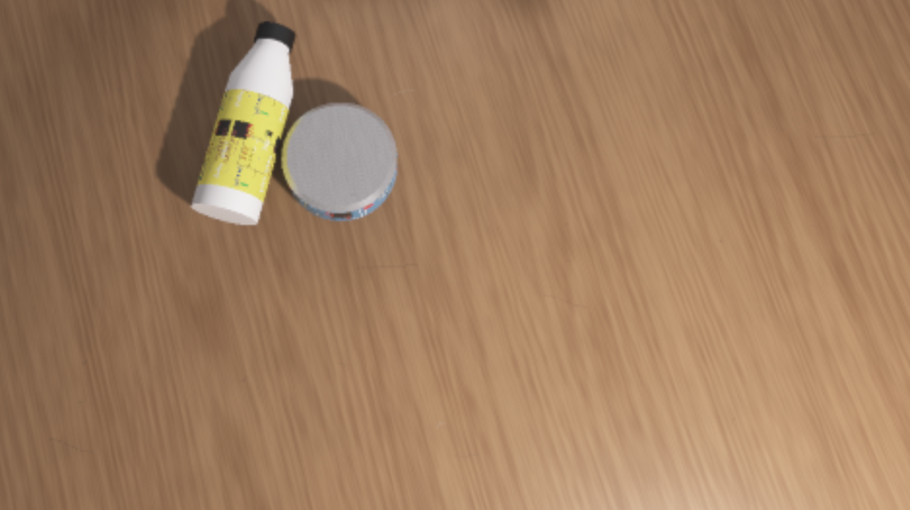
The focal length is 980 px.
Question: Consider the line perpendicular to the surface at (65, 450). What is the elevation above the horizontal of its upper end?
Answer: Approximately 90 deg.

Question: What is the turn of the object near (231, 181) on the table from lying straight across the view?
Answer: Approximately 78 deg.

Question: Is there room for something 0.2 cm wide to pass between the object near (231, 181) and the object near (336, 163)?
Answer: Yep.

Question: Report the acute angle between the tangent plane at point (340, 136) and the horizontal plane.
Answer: Approximately 0 deg.

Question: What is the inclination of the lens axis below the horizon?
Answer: Approximately 78 deg.

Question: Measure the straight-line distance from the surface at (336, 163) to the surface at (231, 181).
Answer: Approximately 7.7 cm.

